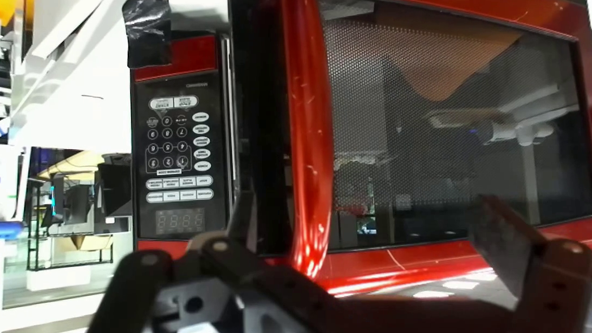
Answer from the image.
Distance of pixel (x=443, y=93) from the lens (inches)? 11.8 inches
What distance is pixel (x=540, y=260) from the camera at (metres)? 0.110 metres
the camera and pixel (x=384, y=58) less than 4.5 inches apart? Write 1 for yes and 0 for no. 0
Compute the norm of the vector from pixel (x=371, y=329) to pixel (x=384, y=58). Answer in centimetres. 23.5 centimetres
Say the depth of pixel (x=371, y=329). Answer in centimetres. 7.6 centimetres
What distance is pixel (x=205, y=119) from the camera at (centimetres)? 42.9 centimetres
